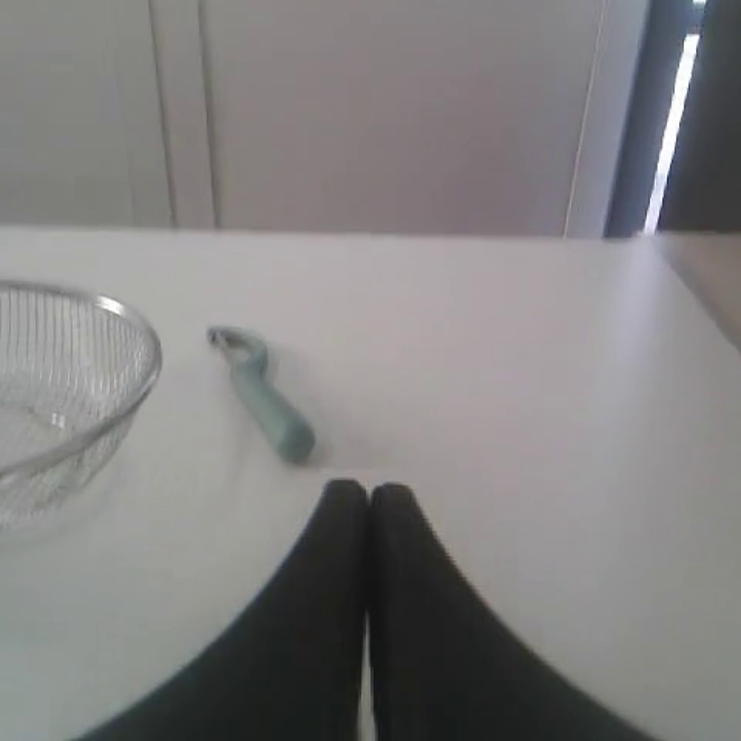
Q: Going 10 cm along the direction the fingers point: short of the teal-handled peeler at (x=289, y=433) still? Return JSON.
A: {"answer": true}
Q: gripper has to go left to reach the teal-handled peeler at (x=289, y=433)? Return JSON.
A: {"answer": true}
